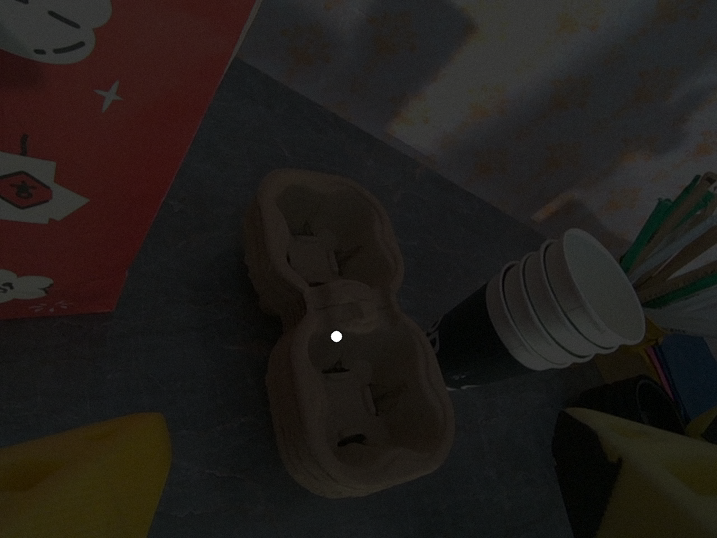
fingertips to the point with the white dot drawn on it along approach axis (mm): 158
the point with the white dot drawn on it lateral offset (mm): 14 left
